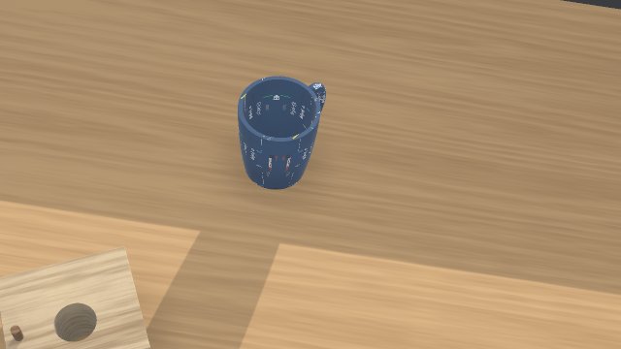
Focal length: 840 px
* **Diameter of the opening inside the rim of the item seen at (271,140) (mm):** 65
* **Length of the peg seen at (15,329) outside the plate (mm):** 14
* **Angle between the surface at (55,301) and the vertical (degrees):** 90
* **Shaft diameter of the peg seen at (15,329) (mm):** 7
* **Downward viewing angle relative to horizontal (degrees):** 56
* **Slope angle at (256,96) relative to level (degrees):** 88
